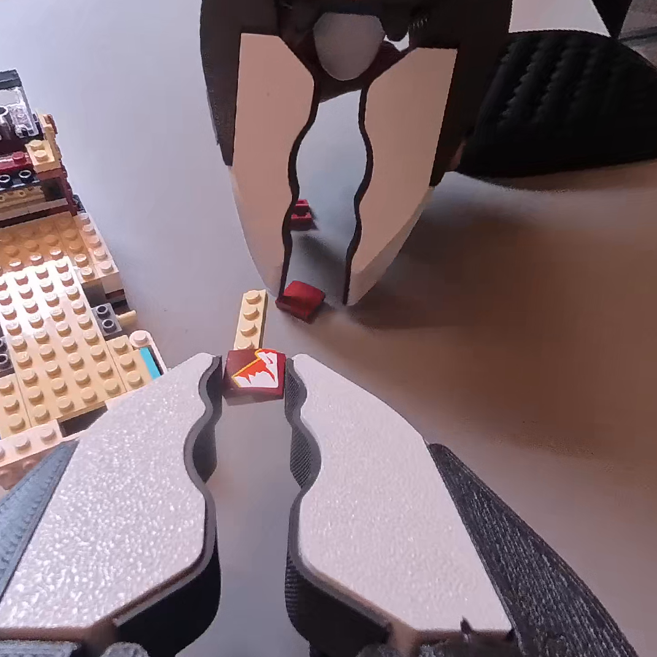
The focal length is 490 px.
Question: From the camera's point of view, which is nearer: the worktop at (495, 443) or the spot at (347, 216)? Reply in plain English.
Answer: I'd say the worktop at (495, 443).

Question: How much distance separates the camera from the model at (48, 316)? [m] Reply in plain English.
Answer: Roughly 0.174 m from the viewpoint.

Question: Can you tell how far the spot at (495, 180) is from the camera? [m] Reply in plain English.
Answer: Depth: 0.309 m.

